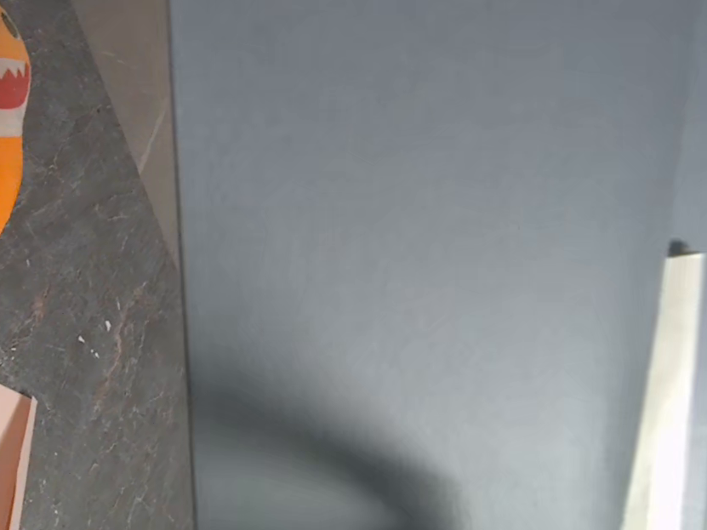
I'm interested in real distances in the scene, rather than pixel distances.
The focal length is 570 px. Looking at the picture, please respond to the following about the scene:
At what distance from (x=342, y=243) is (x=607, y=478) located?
6.8 centimetres

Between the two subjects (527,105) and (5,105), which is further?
(5,105)

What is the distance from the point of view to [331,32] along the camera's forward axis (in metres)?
0.084

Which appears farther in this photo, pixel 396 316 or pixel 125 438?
pixel 125 438

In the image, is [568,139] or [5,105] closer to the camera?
[568,139]

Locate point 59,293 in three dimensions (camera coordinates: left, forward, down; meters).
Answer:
(0.272, 0.485, 0.025)

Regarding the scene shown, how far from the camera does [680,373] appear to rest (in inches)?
4.84

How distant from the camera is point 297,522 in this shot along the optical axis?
0.092 meters

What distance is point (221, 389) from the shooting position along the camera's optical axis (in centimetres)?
8.3

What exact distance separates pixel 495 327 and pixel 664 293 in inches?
1.34

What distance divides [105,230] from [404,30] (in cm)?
57.1

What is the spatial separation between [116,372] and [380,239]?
51.8 cm

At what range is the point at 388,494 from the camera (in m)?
0.099

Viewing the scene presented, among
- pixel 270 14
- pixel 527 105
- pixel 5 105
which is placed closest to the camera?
pixel 270 14

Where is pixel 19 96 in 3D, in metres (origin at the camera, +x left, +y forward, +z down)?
(0.251, 0.386, -0.121)

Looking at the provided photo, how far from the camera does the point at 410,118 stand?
9.2cm

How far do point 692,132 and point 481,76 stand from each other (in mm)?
42

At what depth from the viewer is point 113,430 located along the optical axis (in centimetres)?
50.9

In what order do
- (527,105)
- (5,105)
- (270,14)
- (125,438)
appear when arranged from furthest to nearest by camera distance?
(125,438) > (5,105) > (527,105) > (270,14)

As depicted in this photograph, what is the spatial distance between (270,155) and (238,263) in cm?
1.5

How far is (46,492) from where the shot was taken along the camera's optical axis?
40.8 centimetres

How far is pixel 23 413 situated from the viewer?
15.82 inches

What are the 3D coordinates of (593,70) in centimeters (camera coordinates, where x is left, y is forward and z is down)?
(-3.7, 10.4, -2.9)
